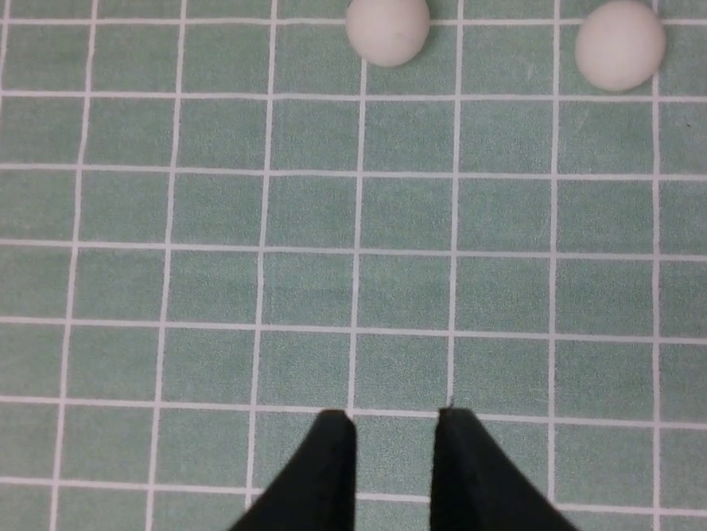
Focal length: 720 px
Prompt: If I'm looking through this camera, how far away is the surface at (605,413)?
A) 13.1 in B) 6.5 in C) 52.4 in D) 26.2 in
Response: A

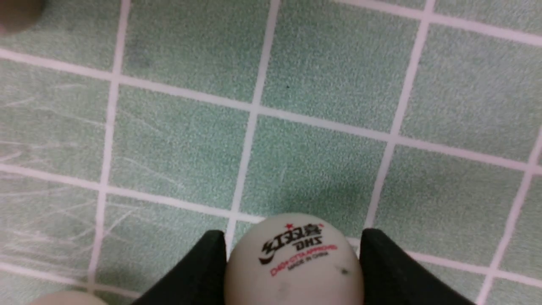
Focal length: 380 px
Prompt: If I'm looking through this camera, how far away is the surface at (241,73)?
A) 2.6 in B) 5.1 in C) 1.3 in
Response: B

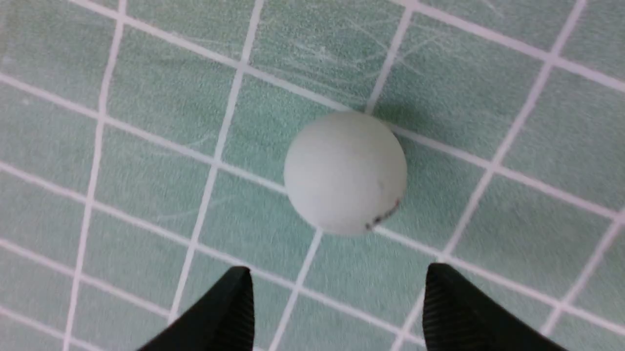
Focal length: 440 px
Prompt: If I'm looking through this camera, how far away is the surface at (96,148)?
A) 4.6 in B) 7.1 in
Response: B

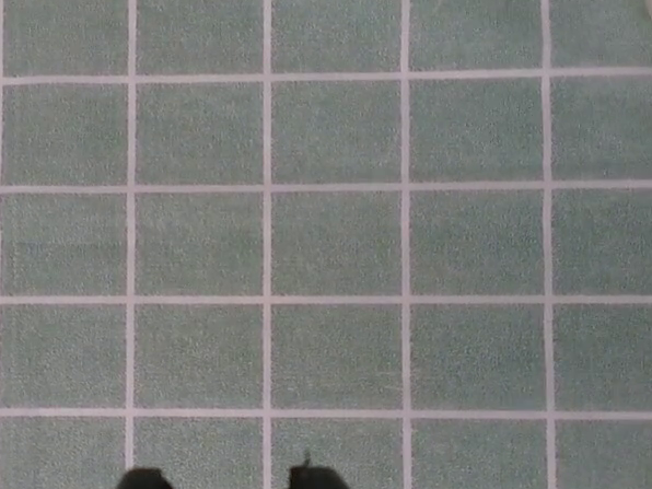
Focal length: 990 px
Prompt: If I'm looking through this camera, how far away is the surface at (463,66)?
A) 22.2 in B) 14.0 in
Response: B

